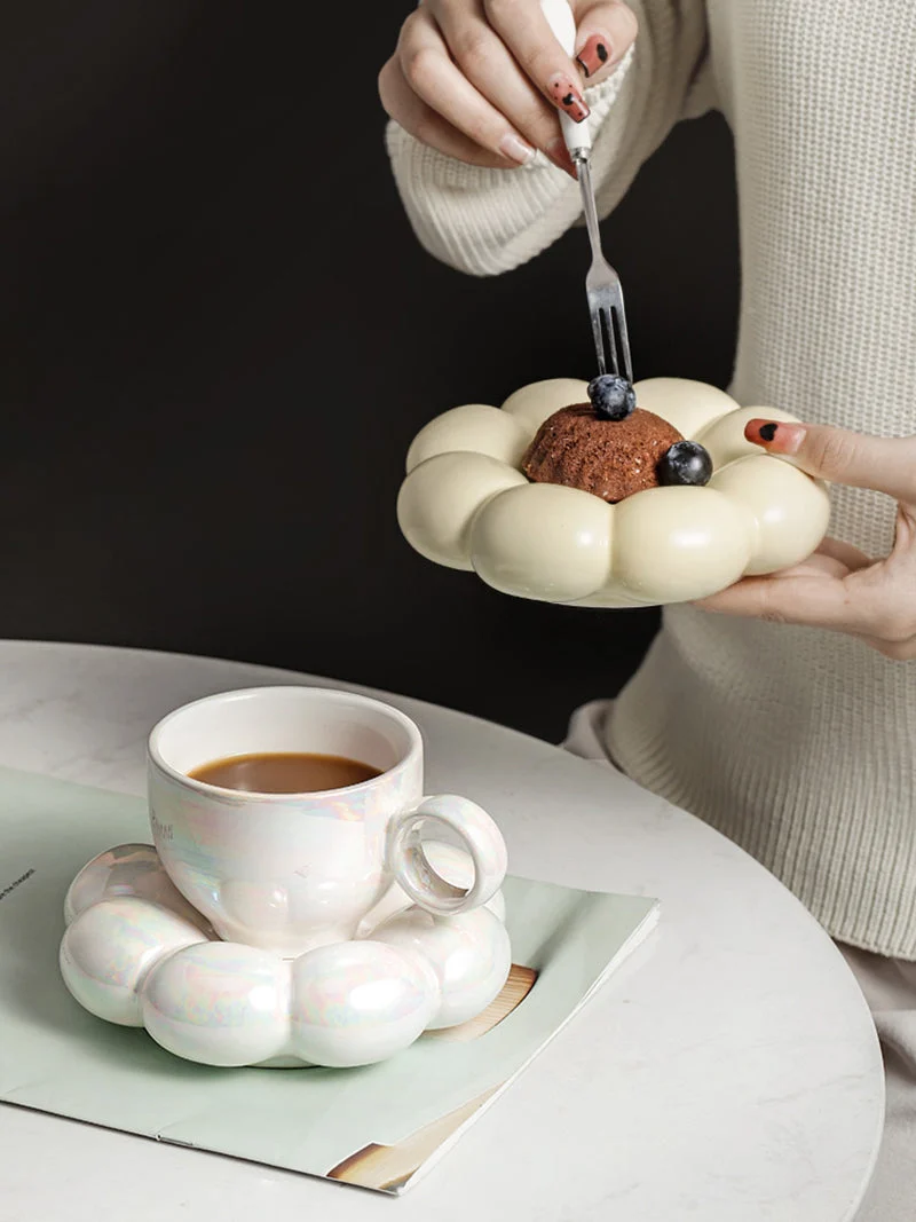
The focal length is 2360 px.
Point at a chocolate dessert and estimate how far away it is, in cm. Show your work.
Location: (600, 451)
Edges: (526, 454), (682, 439)
Span in the image = √((682 - 526)² + (454 - 439)²) = 157 px
True span ≈ 5.5 cm
Depth = focal length × true span / span in the image = 2360 × 5.5 / 157 = 82.7 cm
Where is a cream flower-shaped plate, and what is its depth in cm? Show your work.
Location: (592, 531)
Edges: (399, 498), (827, 513)
Span in the image = √((827 - 399)² + (513 - 498)²) = 428 px
True span ≈ 14.8 cm
Depth = focal length × true span / span in the image = 2360 × 14.8 / 428 = 81.6 cm
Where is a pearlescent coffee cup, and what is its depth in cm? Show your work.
Location: (306, 834)
Edges: (149, 785), (504, 860)
Span in the image = √((504 - 149)² + (860 - 785)²) = 363 px
True span ≈ 11.0 cm
Depth = focal length × true span / span in the image = 2360 × 11.0 / 363 = 71.5 cm
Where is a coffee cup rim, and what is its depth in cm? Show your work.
Location: (274, 691)
Edges: (147, 751), (420, 734)
Span in the image = √((420 - 147)² + (751 - 734)²) = 274 px
True span ≈ 8.5 cm
Depth = focal length × true span / span in the image = 2360 × 8.5 / 274 = 73.2 cm
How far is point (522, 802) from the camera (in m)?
0.898
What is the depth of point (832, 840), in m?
1.026
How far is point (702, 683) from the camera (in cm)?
108.9
